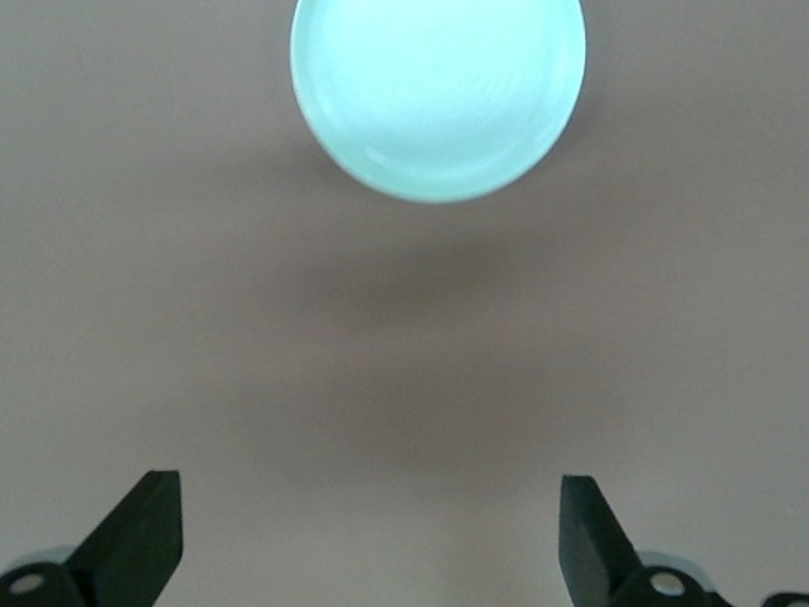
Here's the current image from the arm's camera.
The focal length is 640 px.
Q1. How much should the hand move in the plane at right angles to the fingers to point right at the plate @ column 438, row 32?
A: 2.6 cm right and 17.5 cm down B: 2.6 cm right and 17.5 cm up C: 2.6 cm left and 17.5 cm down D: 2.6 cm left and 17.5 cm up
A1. B

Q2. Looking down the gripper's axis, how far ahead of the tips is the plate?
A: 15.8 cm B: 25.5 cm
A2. B

